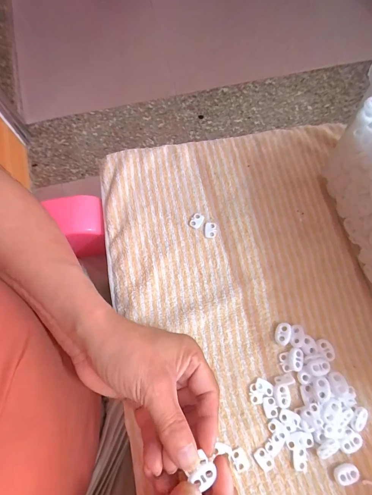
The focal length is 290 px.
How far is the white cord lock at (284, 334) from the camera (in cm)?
29.1
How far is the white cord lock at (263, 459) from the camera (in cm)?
26.2
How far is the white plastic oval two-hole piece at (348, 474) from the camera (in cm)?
26.0
